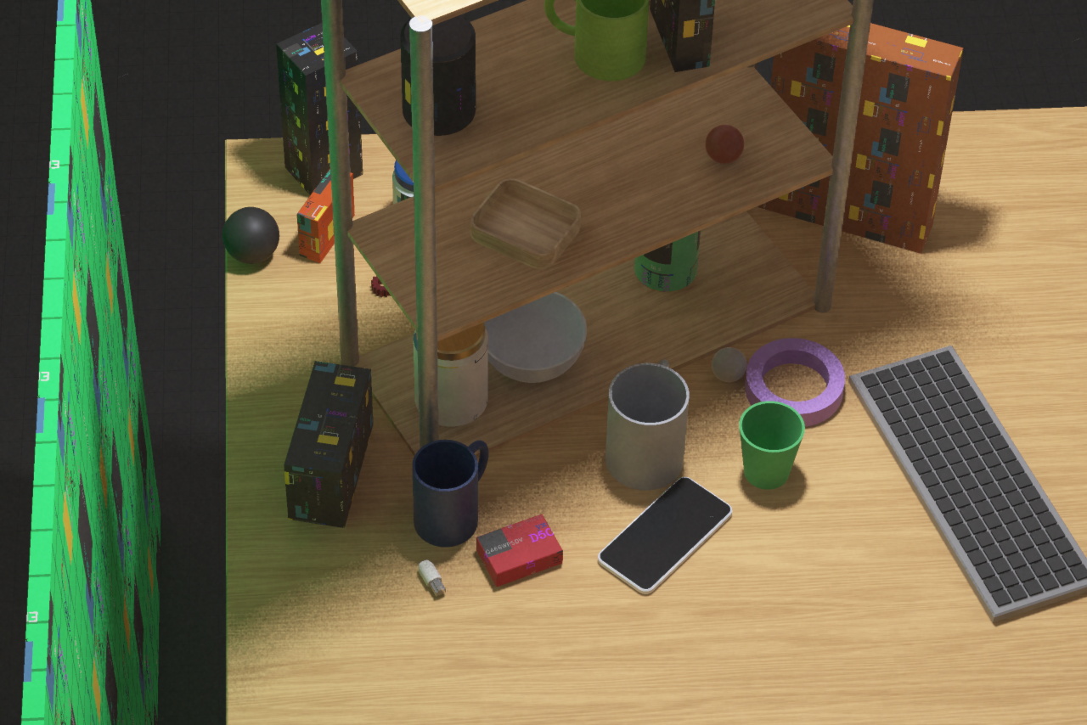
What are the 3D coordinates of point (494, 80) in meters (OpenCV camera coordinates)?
(-0.050, -0.288, 3.014)

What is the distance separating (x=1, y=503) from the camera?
418.4 centimetres

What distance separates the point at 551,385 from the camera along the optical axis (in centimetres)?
334.4

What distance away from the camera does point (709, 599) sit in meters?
3.17

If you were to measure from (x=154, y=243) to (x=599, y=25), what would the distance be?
168.5cm

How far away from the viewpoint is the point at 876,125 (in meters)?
3.37

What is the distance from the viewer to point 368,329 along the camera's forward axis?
340.4 cm

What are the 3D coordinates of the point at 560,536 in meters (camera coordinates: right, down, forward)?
(0.018, 0.190, 3.217)

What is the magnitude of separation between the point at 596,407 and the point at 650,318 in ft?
0.47

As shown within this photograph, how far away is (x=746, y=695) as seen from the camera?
10.133 feet

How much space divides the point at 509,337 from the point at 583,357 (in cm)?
8.9

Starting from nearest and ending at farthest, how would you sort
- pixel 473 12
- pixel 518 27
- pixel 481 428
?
pixel 518 27 → pixel 481 428 → pixel 473 12

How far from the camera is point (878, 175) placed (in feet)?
11.23

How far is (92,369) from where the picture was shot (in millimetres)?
3252

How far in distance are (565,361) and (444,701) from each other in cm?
43.6

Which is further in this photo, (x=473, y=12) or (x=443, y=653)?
(x=473, y=12)
